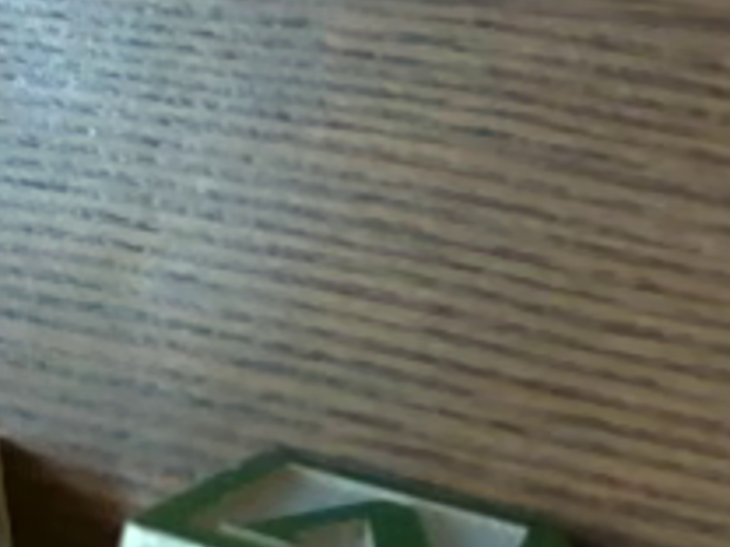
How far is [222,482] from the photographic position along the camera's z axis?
0.10 m

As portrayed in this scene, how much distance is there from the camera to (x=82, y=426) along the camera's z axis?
0.383 ft

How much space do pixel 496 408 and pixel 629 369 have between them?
0.01m

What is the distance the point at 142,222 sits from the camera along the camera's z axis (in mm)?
114

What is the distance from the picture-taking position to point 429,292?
106 mm

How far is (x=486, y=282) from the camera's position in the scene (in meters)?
0.10

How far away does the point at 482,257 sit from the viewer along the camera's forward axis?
0.10 meters

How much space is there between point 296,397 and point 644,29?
47 mm

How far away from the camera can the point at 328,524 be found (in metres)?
0.09

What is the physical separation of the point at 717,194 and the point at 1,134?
72 mm

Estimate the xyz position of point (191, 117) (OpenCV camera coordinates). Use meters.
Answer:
(-0.017, -0.016, 0.113)

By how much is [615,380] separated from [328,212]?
31 mm

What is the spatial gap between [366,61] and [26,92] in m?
0.04

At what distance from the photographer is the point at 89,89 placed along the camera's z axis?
0.380 ft

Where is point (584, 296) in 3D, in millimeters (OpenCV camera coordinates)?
(19, 2, 103)

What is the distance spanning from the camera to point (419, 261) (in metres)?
0.11

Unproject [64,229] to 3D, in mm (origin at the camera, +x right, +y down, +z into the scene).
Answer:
(-31, -5, 117)
